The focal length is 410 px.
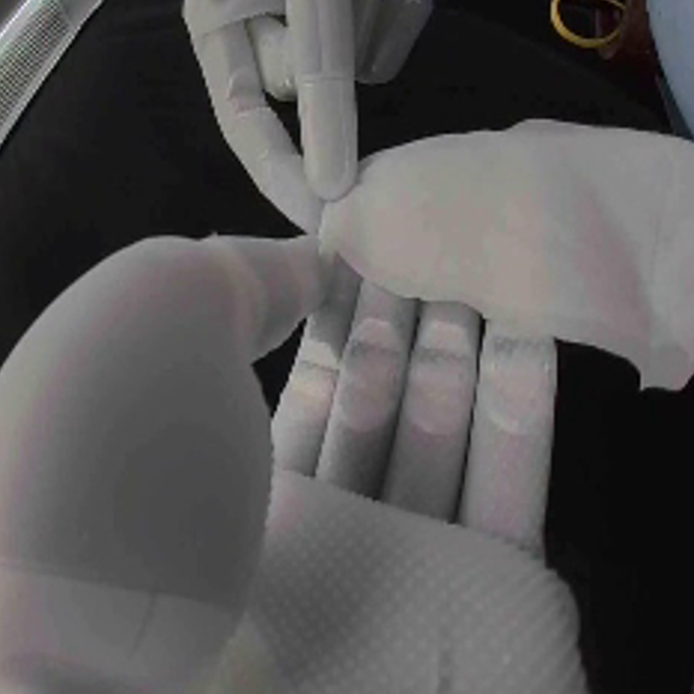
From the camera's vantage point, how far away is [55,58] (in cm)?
98.0

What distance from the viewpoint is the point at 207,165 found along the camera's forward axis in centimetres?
79.6

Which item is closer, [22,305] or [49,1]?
[22,305]

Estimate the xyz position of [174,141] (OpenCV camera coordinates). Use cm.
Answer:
(-38.7, -38.2, 82.3)

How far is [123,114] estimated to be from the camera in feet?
2.846

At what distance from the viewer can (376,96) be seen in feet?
2.635

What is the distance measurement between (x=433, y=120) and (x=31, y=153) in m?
1.071

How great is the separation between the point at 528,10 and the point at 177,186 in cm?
92.4

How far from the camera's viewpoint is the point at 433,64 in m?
0.824

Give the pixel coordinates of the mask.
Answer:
(561, 236)

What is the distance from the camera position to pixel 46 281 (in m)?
0.719

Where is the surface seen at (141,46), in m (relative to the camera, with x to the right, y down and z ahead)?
(-0.580, -0.723, 0.957)

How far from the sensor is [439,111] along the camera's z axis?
2.571 ft

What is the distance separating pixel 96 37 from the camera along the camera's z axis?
1009 millimetres

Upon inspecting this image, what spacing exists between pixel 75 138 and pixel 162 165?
1.077ft

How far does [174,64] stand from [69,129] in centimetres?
33.7
